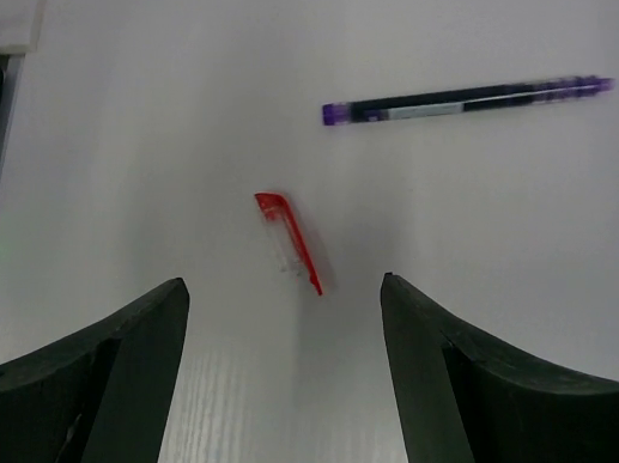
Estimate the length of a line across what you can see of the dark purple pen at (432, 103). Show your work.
Actual size ≈ 11.9 cm
Endpoints: (322, 116), (614, 83)
Size in the image = √((614 - 322)² + (116 - 83)²) = 294 px
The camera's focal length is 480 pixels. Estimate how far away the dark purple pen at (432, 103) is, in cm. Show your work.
Depth = focal length × actual size / size in the image = 480 × 11.9 / 294 = 19.4 cm
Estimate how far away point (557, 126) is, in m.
0.19
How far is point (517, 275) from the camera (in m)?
0.18
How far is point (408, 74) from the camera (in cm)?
20.7
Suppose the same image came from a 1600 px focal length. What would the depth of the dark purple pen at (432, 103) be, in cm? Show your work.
Depth = focal length × actual size / size in the image = 1600 × 11.9 / 294 = 64.8 cm
